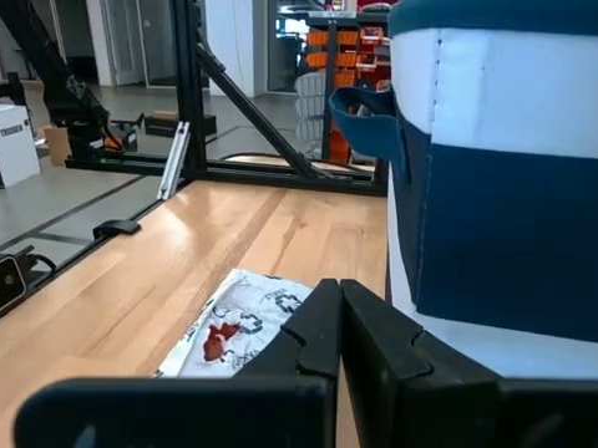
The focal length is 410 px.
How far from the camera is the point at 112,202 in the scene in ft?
8.806

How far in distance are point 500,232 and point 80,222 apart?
264.5 centimetres

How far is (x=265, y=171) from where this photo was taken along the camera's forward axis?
745 millimetres

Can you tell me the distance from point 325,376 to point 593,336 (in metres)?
0.114

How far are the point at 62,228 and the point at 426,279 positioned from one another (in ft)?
8.508

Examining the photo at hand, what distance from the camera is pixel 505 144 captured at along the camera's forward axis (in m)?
0.107

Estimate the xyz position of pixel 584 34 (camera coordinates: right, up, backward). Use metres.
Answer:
(0.064, 0.042, -0.091)

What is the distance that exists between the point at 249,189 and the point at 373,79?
5.894ft

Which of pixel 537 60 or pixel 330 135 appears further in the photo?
pixel 330 135

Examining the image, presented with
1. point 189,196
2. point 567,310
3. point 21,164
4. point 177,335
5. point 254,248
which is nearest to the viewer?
point 567,310

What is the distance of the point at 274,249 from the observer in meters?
0.509

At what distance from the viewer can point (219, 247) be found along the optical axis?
509 mm

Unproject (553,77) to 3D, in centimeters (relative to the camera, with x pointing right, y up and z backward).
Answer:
(6.0, 3.5, -9.6)

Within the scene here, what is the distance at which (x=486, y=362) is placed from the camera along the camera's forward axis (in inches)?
5.48

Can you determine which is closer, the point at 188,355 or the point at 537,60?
the point at 537,60

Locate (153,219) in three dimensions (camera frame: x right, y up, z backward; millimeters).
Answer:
(-206, 6, -578)

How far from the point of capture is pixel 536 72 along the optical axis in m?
0.097

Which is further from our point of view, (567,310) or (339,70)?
(339,70)

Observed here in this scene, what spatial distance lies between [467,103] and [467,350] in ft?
0.271

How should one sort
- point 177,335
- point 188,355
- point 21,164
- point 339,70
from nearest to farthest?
point 188,355 < point 177,335 < point 339,70 < point 21,164

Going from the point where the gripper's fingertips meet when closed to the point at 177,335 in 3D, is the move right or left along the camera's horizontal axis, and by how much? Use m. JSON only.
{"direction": "left", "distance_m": 0.118}

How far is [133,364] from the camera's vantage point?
12.89 inches

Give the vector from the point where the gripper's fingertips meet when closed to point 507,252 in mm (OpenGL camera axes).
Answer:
(52, 11, -13)

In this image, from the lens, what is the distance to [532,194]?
0.111 metres

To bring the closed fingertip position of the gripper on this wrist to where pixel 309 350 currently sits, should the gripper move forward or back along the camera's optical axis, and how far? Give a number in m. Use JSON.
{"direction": "back", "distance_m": 0.042}

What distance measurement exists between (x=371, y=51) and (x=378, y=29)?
113 mm

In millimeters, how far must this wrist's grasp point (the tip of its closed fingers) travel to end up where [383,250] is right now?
411
